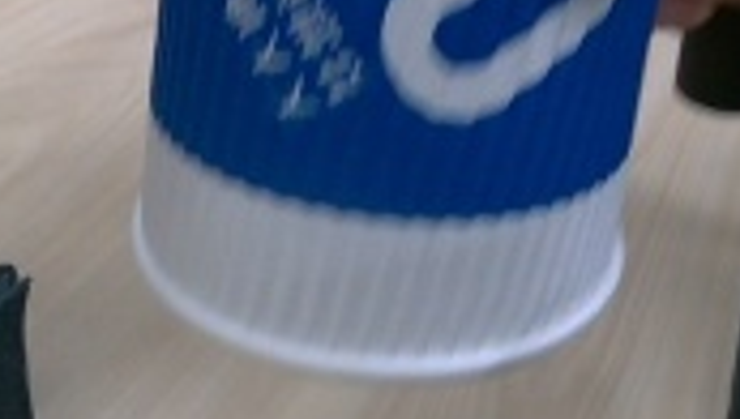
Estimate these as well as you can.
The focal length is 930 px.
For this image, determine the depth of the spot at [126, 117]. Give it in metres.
0.291 m.
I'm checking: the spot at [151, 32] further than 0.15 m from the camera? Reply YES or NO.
YES.
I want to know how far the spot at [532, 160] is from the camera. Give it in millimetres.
111 mm.
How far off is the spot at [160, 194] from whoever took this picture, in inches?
4.8 in.
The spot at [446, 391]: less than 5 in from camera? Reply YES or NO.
NO.
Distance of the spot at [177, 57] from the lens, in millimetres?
113 mm.
